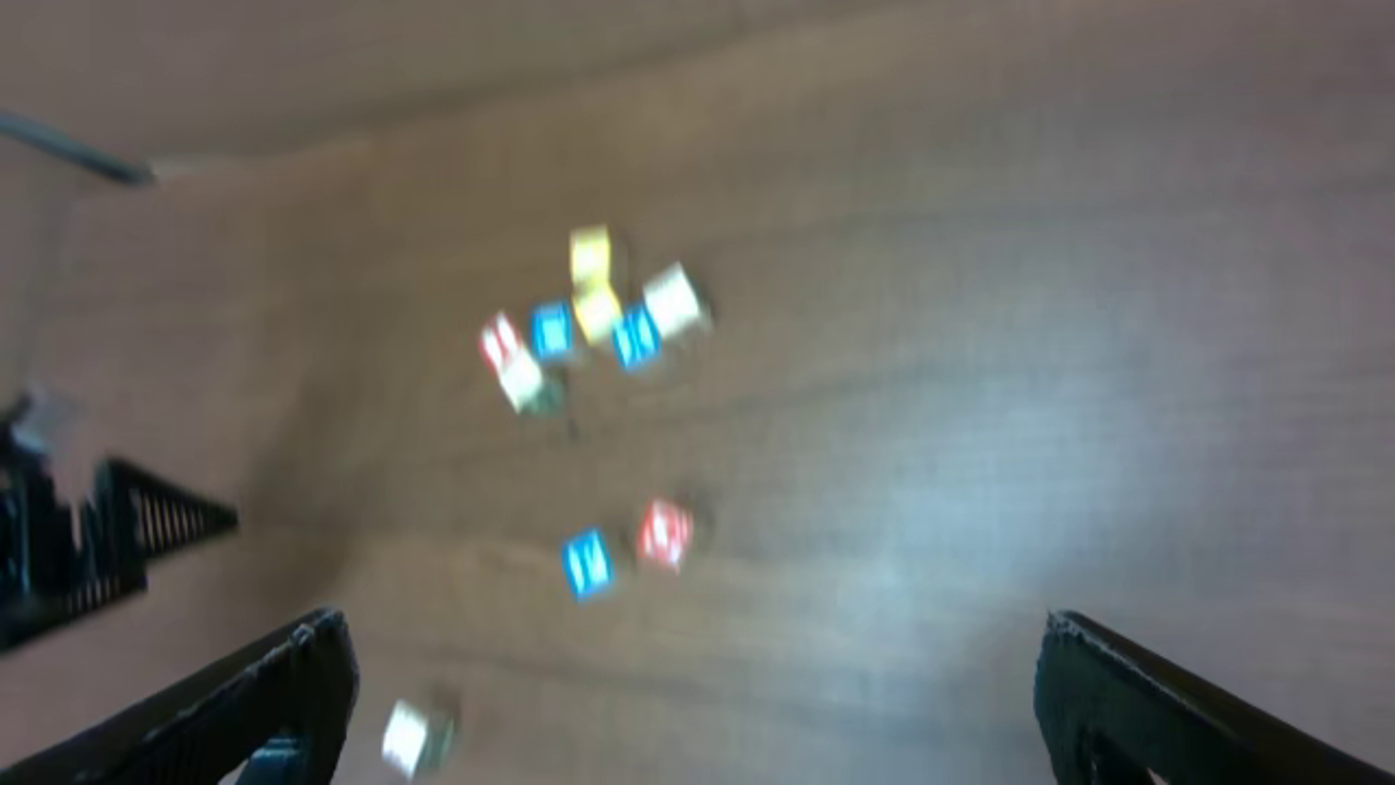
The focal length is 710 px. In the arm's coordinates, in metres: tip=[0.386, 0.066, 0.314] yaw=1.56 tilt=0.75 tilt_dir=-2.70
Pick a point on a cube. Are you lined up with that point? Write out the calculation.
Cube: at (589, 563)
Going straight down, the gripper lands at: (916, 580)
Error right in the picture ≈ -0.189 m
Error up in the picture ≈ 0.008 m
Picture right, in the arm's axes = (cos(yaw), sin(yaw)) = (cos(1.56), sin(1.56)) = (0.011, 1.000)
Picture up, in the arm's axes = (-sin(yaw), cos(yaw)) = (-1.000, 0.011)
Move = error right × picture right + error up × picture up = -0.189 × (0.011, 1.000) + 0.008 × (-1.000, 0.011) = (-0.010, -0.189) m
Goal = tip + move = (0.386, 0.066) + (-0.010, -0.189) = (0.376, -0.123) m
Distance to move = √((-0.010)² + (-0.189)²) = 0.189 m
Lined up (within 0.02 m)? 0.189 ≥ 0.02, so no
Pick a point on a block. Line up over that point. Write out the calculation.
Block: at (637, 334)
Going straight down, the gripper lands at: (916, 580)
Error right in the picture ≈ -0.161 m
Error up in the picture ≈ 0.151 m
Picture right, in the arm's axes = (cos(yaw), sin(yaw)) = (cos(1.56), sin(1.56)) = (0.011, 1.000)
Picture up, in the arm's axes = (-sin(yaw), cos(yaw)) = (-1.000, 0.011)
Move = error right × picture right + error up × picture up = -0.161 × (0.011, 1.000) + 0.151 × (-1.000, 0.011) = (-0.153, -0.159) m
Goal = tip + move = (0.386, 0.066) + (-0.153, -0.159) = (0.233, -0.093) m
Distance to move = √((-0.153)² + (-0.159)²) = 0.221 m
Lined up already (within 0.02 m)? 0.221 ≥ 0.02, so no
